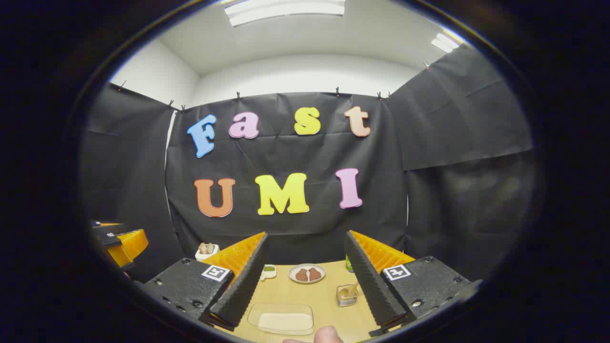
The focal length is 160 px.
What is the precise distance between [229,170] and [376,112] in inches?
51.03

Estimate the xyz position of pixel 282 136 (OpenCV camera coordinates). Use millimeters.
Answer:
(-165, -308, 1055)

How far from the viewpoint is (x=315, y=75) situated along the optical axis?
1.356 meters

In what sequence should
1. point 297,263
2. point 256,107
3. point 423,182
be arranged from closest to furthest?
1. point 423,182
2. point 297,263
3. point 256,107

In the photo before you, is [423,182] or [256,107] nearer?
[423,182]

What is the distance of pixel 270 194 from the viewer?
3.276ft

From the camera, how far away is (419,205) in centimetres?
85.3

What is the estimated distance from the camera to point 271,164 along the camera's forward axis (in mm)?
1028

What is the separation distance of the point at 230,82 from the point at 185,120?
2.851 ft

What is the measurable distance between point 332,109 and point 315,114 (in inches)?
6.73

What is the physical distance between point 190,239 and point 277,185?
2.787ft

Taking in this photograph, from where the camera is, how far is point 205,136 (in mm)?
905

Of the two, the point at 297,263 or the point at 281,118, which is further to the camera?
the point at 281,118

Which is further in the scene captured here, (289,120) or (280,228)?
(289,120)

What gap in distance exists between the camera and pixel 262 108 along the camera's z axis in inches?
41.57

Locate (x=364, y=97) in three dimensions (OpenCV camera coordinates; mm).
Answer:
(540, -798, 1149)

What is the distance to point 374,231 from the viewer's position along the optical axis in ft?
3.157

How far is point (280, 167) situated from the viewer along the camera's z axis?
3.391 feet

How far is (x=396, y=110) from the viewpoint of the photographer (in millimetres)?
1020

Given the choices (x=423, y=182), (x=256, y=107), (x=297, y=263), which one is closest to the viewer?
(x=423, y=182)

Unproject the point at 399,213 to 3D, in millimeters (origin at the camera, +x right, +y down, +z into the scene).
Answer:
(716, 333, 968)

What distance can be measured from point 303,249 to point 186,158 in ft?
3.685

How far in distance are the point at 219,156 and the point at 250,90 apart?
86.3 cm
